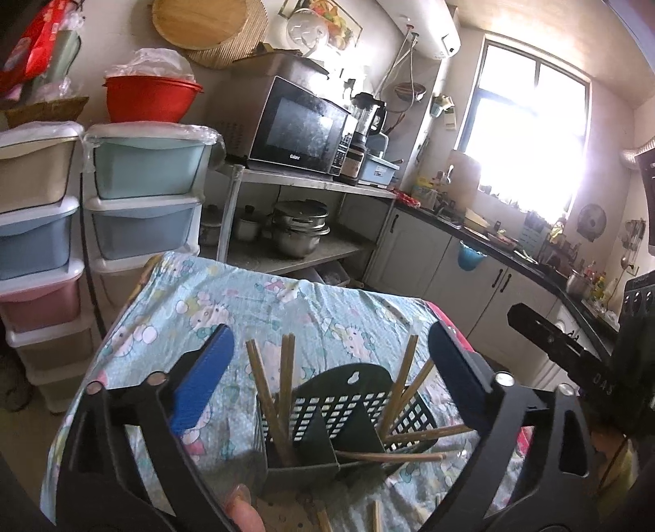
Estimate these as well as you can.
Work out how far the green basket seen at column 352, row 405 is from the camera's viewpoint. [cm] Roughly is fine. 24
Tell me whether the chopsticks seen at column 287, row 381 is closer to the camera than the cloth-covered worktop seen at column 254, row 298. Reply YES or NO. YES.
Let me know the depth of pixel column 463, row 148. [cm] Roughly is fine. 175
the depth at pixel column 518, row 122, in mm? 1423
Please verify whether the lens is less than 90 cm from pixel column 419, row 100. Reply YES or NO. NO.
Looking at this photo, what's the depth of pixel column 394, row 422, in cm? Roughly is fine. 26
